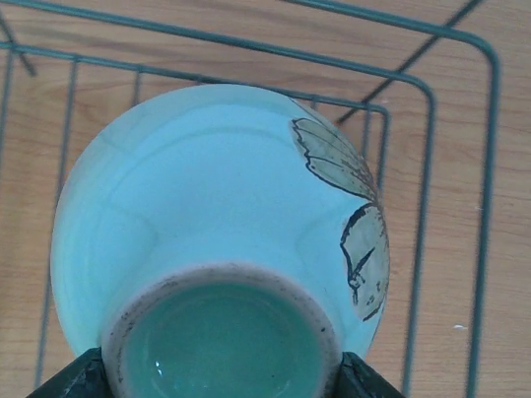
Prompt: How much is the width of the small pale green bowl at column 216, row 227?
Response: The small pale green bowl at column 216, row 227: about 8.6 centimeters.

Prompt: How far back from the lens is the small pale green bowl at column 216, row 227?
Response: 8.5 centimeters or so.

